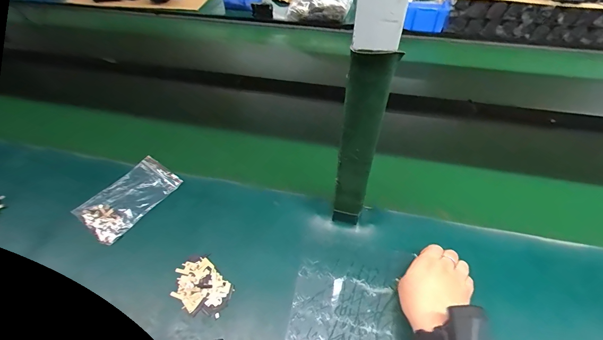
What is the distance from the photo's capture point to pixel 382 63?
27.5 cm

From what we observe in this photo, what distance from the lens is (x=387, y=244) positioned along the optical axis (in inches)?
18.19

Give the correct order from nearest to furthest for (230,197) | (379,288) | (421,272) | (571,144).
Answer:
(421,272)
(379,288)
(230,197)
(571,144)

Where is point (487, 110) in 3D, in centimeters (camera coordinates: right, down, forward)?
(41.5, -13.3, 67.9)

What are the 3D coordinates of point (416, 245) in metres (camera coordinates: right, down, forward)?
(0.174, 0.114, 0.460)

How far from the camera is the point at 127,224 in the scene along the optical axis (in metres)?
0.451

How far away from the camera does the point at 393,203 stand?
0.599 m

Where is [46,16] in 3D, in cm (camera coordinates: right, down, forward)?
(-60.3, -36.4, 72.2)

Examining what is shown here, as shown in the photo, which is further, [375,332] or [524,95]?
[524,95]

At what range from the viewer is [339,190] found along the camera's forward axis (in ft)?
1.363

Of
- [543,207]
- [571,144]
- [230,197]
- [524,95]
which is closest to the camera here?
[230,197]

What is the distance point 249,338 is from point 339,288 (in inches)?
5.23

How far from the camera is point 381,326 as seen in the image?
15.42 inches

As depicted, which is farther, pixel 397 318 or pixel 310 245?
pixel 310 245

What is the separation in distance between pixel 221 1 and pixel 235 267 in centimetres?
75.1

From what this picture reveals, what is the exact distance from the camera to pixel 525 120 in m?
0.667

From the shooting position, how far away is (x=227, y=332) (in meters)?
0.384

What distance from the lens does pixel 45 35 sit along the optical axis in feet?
2.200

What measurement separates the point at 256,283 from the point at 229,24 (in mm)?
723

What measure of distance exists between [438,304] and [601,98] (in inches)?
29.51

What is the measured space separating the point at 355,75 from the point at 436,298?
26.8cm

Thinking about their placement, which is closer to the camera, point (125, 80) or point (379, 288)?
point (379, 288)

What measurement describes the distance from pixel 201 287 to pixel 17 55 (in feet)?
2.159
